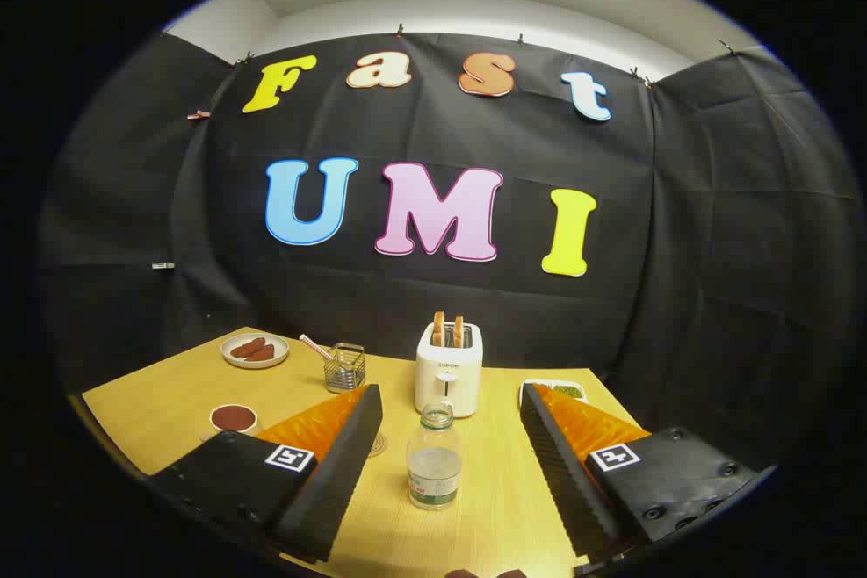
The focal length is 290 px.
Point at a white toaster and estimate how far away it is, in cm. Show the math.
Position in the image: (450, 365)
Edge pixels: (415, 368), (480, 371)
Apparent size = √((480 - 415)² + (371 - 368)²) = 65 px
Actual size ≈ 11.6 cm
Depth = focal length · actual size / apparent size = 290 · 11.6 / 65 = 51.8 cm
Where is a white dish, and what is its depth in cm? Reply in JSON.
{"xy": [234, 342], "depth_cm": 63.6}
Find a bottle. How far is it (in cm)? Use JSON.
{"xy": [434, 456], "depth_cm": 22.4}
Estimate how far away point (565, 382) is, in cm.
63.3
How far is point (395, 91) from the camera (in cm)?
77.5
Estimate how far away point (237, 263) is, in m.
0.808
